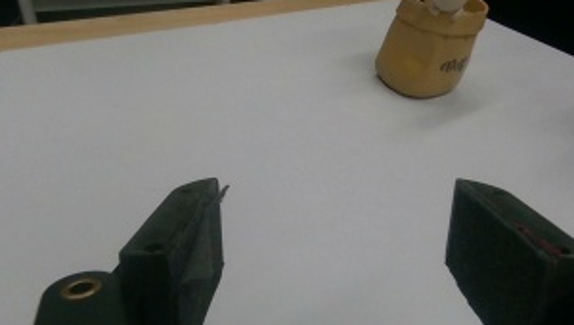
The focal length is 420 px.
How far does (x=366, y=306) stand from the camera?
0.201 meters

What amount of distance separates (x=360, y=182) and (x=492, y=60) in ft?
1.030

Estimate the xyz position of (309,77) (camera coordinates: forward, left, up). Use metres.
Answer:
(0.387, -0.020, 0.078)

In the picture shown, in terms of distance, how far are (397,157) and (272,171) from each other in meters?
0.096

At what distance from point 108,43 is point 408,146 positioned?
0.923 feet

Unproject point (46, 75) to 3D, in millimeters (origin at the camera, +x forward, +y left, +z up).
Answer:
(330, 186, 67)

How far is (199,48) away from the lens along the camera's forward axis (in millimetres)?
404

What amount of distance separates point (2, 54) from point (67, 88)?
78mm

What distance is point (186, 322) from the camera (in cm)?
7.3

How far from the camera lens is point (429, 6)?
0.337 metres

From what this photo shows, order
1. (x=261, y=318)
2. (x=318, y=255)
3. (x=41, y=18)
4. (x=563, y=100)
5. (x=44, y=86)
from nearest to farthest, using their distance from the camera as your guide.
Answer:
(x=261, y=318), (x=318, y=255), (x=44, y=86), (x=563, y=100), (x=41, y=18)

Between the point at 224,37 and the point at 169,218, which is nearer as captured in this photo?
the point at 169,218

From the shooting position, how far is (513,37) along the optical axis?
567 mm

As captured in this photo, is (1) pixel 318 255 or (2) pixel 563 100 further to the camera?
(2) pixel 563 100

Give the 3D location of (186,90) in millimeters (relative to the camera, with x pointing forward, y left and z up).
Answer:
(340, 80, 57)

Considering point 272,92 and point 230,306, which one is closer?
point 230,306

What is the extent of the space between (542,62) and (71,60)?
517 mm

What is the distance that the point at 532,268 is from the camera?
0.223ft

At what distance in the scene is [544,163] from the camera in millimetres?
326

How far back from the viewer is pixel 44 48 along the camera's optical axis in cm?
36.3

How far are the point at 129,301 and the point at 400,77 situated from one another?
0.344m

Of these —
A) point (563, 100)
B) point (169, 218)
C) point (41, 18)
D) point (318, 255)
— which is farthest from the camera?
point (41, 18)

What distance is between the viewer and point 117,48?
38.1 cm
